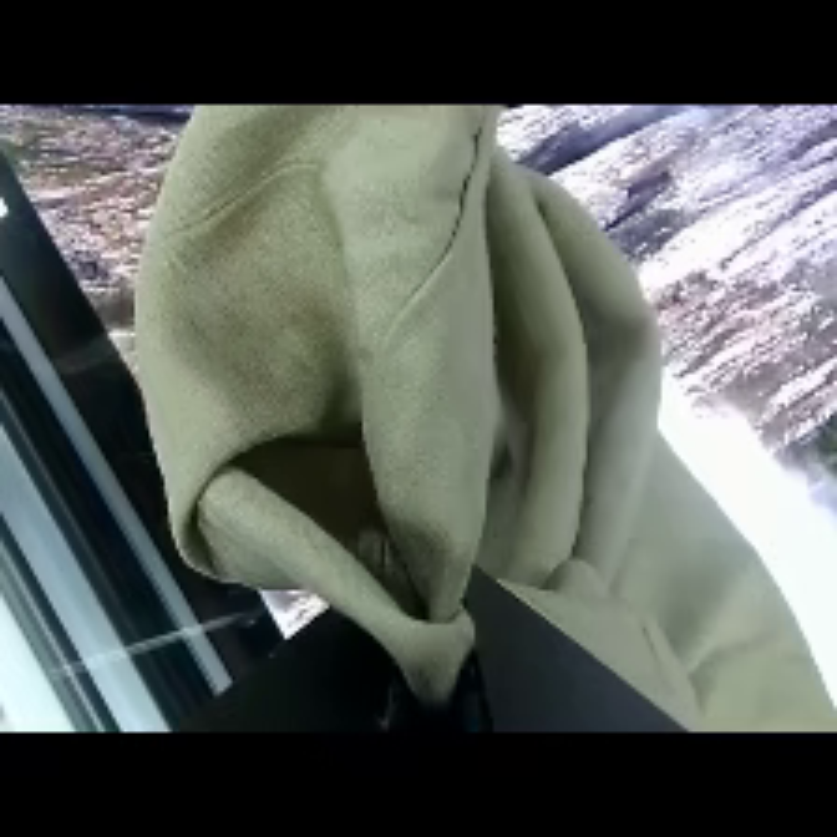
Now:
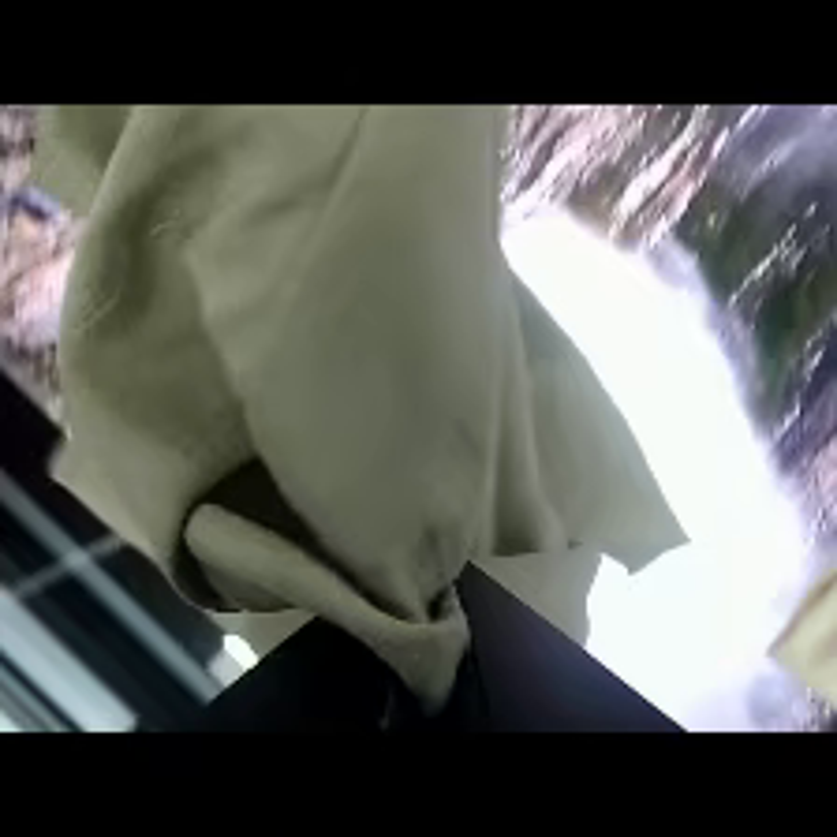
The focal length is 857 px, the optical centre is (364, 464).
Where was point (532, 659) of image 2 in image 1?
on the gripper
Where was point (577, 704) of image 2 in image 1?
on the gripper
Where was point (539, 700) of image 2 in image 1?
on the gripper
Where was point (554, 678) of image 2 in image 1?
on the gripper
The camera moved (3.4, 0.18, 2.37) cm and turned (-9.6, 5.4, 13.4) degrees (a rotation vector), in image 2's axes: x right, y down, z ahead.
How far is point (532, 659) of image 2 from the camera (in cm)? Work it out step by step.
Match in image 1: it moves with the camera, so can't triangulate
Depth ≈ 12.1 cm
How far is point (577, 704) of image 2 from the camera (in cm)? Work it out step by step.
Match in image 1: it moves with the camera, so can't triangulate
Depth ≈ 10.8 cm
